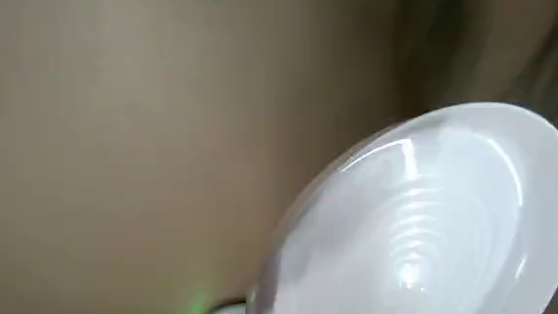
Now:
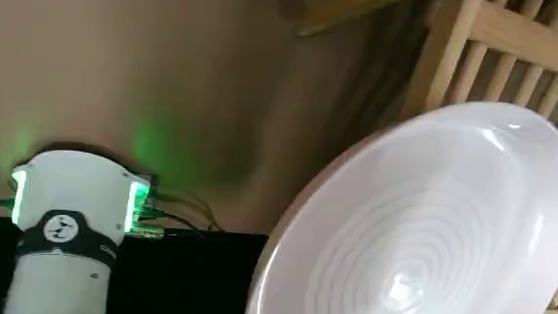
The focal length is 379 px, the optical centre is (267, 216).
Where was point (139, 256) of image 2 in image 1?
out of view
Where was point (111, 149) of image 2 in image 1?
hidden
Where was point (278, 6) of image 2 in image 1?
hidden
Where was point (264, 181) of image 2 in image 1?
hidden
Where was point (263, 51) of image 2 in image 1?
hidden
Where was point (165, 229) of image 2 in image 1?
out of view
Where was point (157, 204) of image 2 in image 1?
out of view
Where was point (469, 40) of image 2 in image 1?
out of view
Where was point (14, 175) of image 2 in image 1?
out of view
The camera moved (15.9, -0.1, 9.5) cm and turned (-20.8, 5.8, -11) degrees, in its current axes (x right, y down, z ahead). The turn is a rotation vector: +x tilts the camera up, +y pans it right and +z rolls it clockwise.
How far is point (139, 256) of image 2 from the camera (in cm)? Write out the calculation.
In image 1: out of view, so can't triangulate
Depth ≈ 67.4 cm
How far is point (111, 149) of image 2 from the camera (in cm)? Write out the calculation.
In image 1: hidden, so can't triangulate
Depth ≈ 50.3 cm
